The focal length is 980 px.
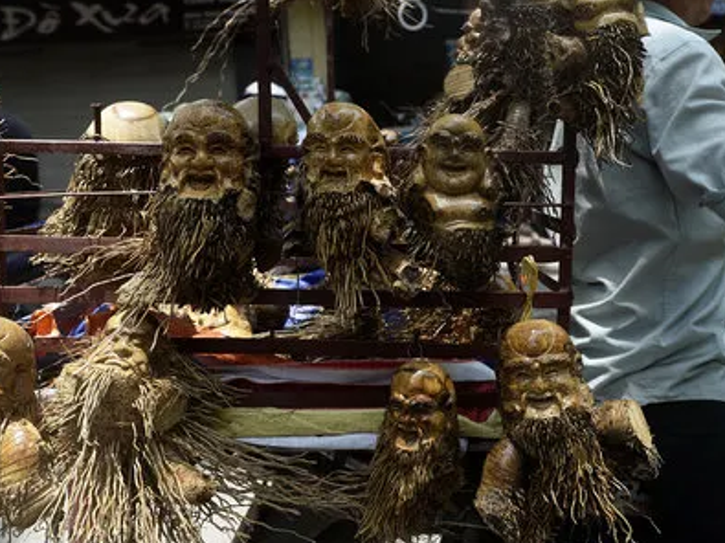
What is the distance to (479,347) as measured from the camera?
168 centimetres

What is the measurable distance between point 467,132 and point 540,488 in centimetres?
55

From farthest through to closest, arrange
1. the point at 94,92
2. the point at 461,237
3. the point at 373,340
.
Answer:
1. the point at 94,92
2. the point at 373,340
3. the point at 461,237

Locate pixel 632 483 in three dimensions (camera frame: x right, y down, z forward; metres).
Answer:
(0.47, 0.37, 1.70)

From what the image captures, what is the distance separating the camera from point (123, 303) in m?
1.58

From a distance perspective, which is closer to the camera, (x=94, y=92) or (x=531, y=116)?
(x=531, y=116)

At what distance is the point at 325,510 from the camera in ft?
5.34

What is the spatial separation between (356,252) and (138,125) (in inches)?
31.3

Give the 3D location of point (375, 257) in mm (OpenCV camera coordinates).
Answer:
(20, -21, 1521)

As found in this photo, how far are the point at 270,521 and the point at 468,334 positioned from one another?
56 cm

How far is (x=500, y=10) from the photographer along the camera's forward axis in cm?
167

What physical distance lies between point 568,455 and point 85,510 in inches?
28.5

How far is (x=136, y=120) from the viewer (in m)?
2.10

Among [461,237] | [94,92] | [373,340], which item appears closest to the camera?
[461,237]

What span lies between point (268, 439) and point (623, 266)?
2.40 ft

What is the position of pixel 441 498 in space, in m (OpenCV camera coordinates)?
(0.12, 0.36, 1.55)

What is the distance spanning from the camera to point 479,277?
154cm

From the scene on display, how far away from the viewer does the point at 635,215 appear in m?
1.80

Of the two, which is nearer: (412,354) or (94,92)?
(412,354)

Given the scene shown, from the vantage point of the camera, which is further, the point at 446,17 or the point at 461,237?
the point at 446,17

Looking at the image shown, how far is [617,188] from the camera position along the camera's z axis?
1806mm

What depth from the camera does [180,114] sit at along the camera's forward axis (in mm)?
1545

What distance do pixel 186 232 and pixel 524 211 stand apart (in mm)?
769
